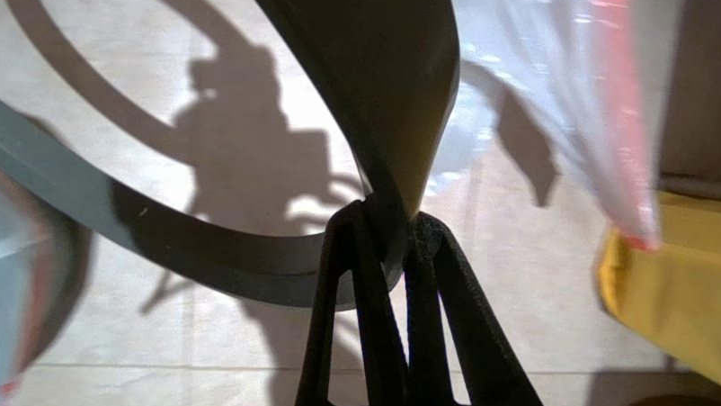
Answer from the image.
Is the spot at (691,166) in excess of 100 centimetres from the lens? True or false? false
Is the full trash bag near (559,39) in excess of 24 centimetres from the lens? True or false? true
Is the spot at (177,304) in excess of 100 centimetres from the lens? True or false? false
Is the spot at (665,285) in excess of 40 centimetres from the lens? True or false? true
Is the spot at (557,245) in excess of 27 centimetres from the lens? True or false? true
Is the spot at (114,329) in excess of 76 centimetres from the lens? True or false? false
